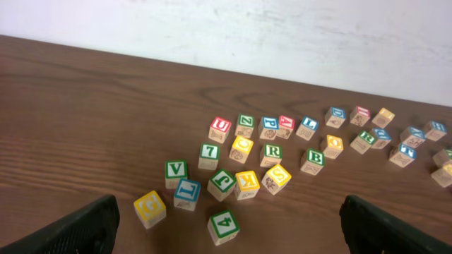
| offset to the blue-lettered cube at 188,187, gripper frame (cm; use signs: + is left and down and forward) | [5.3, 14.0, 17.6] |
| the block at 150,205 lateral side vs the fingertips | left |
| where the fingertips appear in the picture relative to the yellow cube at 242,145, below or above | below |
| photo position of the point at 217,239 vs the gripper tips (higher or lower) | lower |
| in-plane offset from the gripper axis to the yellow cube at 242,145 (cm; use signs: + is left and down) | [-2.5, 12.3] |
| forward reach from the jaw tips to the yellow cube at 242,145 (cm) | 25.8 |
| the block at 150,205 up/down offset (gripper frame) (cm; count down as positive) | 14.4 |
